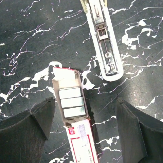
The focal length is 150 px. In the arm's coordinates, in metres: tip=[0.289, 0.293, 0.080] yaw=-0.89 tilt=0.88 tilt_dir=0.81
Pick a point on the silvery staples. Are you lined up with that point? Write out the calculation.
Silvery staples: pixel (71, 102)
Spot straight below the gripper: (92, 94)
Offset right in the image ≈ -0.029 m
Offset up in the image ≈ -0.010 m
Image right, in the arm's axes = (cos(yaw), sin(yaw)) = (cos(-0.89), sin(-0.89)) = (0.629, -0.777)
Image up, in the arm's axes = (-sin(yaw), cos(yaw)) = (0.777, 0.629)
Move = offset right * image right + offset up * image up = -0.029 * (0.629, -0.777) + (-0.010) * (0.777, 0.629) = (-0.026, 0.016) m
New position = tip + move = (0.289, 0.293) + (-0.026, 0.016) = (0.263, 0.309) m
Length of the move = sqrt((-0.026)^2 + 0.016^2) = 0.031 m
Lined up (within 0.02 m)? 0.031 >= 0.02, so no
